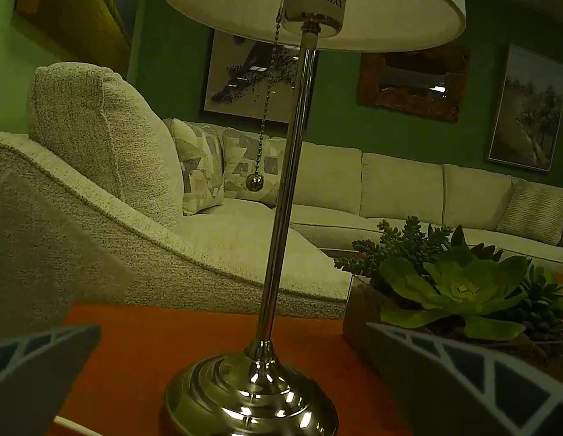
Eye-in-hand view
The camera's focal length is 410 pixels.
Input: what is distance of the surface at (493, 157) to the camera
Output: 3.45 metres
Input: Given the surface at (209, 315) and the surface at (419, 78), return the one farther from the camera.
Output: the surface at (419, 78)
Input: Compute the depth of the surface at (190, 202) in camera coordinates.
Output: 1.87 metres
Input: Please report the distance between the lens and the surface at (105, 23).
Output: 1.35 metres
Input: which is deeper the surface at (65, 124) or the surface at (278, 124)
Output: the surface at (278, 124)
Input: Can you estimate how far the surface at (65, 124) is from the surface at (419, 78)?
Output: 3.08 metres
